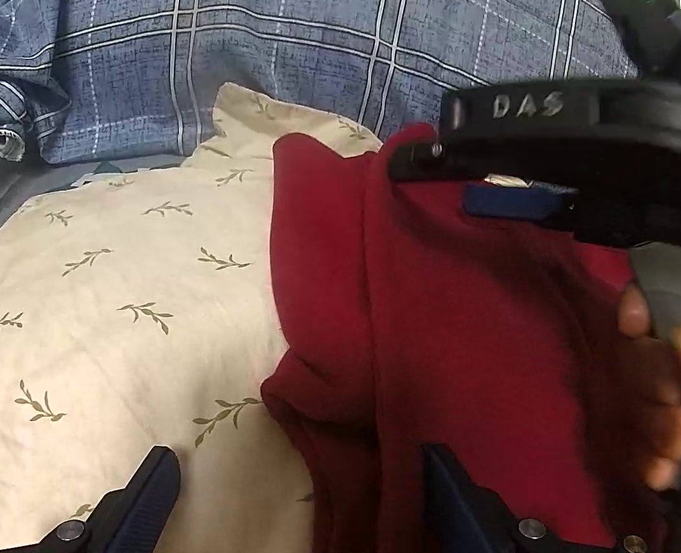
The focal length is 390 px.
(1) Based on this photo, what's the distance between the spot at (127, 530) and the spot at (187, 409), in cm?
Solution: 5.7 centimeters
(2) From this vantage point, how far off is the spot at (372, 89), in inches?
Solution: 10.5 inches
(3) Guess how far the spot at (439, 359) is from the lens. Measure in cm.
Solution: 12.6 centimeters
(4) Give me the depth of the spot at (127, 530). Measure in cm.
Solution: 6.2 centimeters
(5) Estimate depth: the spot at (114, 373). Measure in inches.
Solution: 4.7 inches
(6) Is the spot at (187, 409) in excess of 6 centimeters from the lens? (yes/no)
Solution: yes
